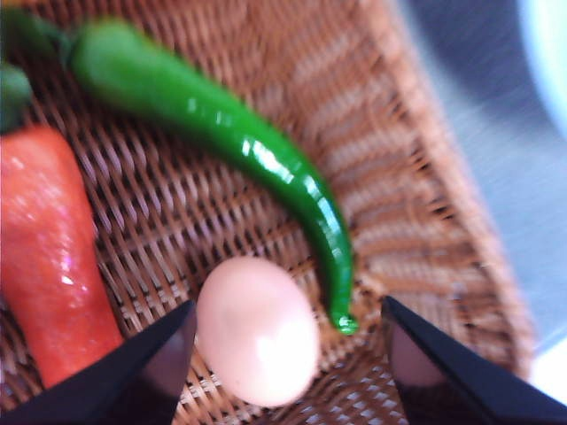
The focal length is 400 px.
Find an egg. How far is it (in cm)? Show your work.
Location: (257, 325)
Edge pixels: (258, 258), (258, 404)
Apparent size = 404 - 258 = 146 px
True size ≈ 5.3 cm
Distance = focal length × true size / apparent size = 400 × 5.3 / 146 = 14.5 cm
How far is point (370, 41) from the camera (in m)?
0.15
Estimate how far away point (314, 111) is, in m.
0.18
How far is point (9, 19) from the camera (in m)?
0.14
